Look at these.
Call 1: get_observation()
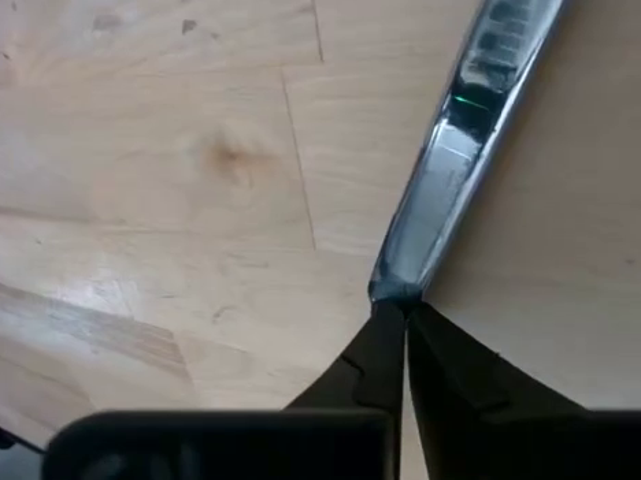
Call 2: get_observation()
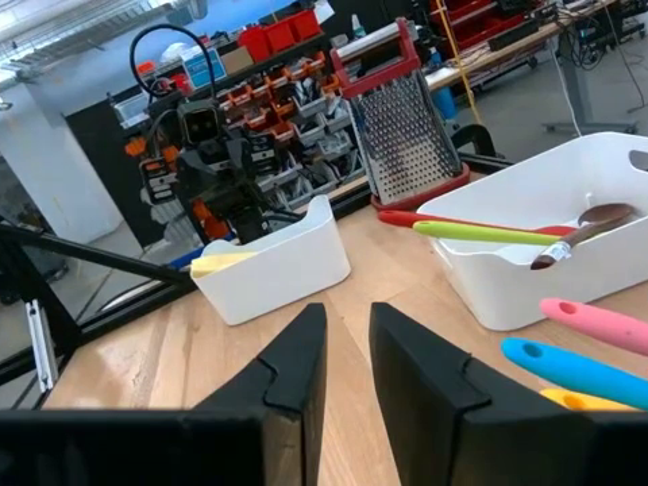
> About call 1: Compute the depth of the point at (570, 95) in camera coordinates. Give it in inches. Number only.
3.2
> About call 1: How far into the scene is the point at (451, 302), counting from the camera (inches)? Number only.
4.2
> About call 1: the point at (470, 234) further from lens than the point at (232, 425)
yes
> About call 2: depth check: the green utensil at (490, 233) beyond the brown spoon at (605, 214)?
no
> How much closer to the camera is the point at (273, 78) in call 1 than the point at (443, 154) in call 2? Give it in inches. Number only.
21.1
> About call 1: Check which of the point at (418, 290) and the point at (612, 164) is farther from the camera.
point at (418, 290)
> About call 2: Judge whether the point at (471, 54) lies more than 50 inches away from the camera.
yes
